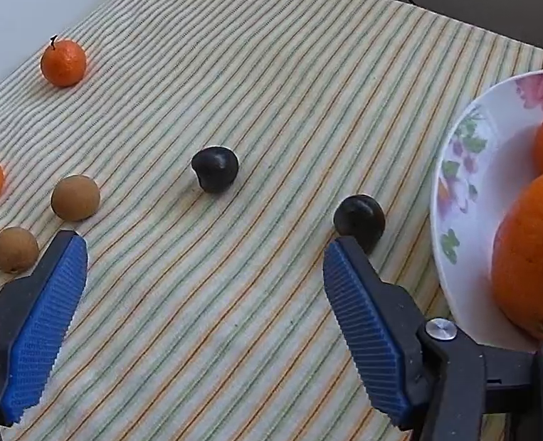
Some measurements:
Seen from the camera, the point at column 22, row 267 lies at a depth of 206mm.
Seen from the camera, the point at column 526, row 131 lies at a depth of 195mm.
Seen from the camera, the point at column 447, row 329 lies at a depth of 85mm.
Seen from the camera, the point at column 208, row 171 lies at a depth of 220mm.
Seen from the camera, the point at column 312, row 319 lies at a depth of 187mm.
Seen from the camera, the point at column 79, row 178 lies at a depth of 222mm.
